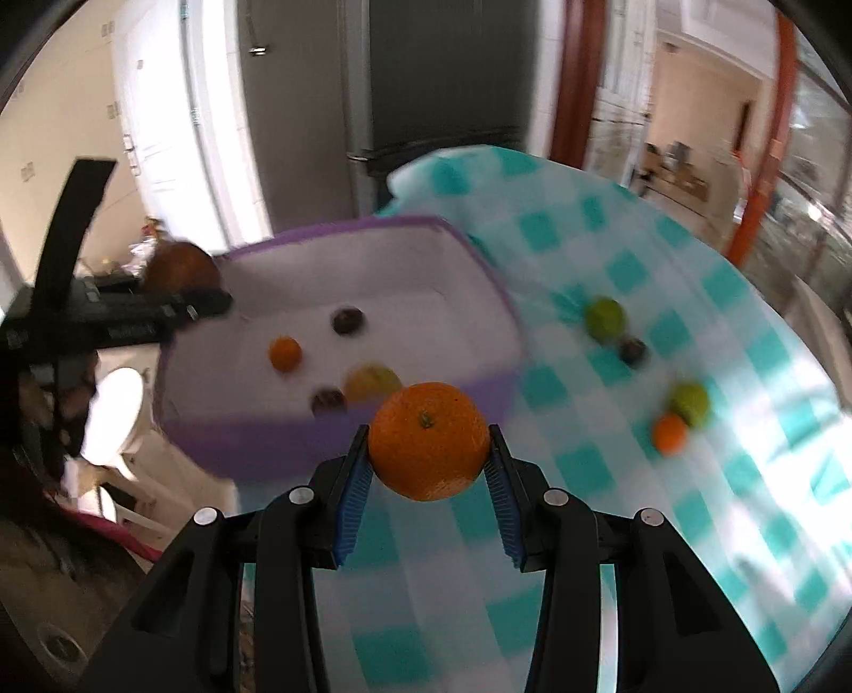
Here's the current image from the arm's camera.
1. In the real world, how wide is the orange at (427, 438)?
Roughly 4.1 cm
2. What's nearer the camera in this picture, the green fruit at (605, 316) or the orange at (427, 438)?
The orange
